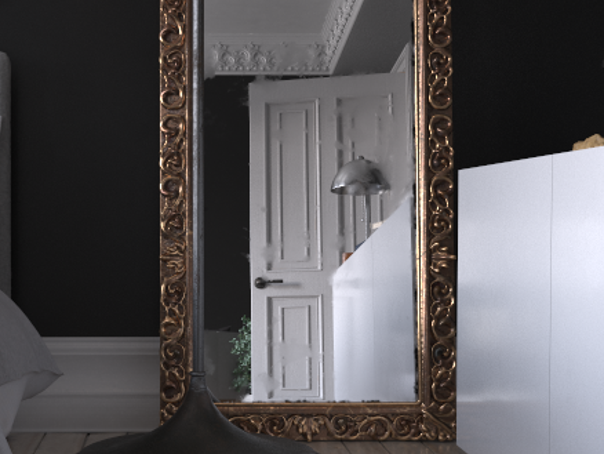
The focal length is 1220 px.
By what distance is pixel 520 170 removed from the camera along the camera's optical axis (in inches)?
122

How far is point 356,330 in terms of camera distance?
410cm

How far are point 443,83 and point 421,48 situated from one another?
0.14 meters

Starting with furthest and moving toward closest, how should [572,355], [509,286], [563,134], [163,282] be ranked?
[563,134] → [163,282] → [509,286] → [572,355]

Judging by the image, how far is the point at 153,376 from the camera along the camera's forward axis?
4.19m

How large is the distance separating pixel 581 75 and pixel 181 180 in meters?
1.44

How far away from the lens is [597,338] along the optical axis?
254 cm

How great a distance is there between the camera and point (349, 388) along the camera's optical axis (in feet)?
13.4

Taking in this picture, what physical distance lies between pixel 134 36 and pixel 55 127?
0.41 meters

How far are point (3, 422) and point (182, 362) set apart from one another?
46.6 inches

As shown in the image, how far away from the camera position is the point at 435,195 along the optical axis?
4139mm

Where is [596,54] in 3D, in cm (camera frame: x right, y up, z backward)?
(101, 60, -436)

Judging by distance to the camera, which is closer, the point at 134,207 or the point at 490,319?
the point at 490,319

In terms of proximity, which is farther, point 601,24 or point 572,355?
point 601,24

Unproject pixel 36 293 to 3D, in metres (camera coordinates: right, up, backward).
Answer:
(-0.92, -0.23, -4.17)

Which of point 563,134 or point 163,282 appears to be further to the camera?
point 563,134

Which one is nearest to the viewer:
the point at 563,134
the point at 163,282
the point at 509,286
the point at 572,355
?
the point at 572,355

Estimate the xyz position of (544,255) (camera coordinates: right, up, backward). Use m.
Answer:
(0.56, -0.07, -2.91)

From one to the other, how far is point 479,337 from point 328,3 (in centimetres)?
132

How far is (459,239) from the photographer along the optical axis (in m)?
3.75

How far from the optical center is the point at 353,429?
13.3 feet

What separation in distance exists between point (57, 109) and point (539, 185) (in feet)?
6.19

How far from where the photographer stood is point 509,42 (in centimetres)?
433
